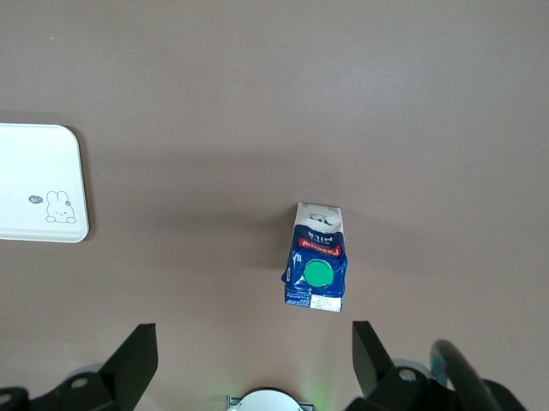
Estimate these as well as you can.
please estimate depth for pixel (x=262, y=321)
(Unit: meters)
It's about 0.661m away.
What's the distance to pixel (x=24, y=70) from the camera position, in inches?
I'd estimate 22.2in.
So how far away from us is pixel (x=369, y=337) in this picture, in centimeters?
The camera is 12.9cm from pixel (x=369, y=337).
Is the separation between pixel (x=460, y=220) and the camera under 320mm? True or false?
false
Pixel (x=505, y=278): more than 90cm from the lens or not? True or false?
false
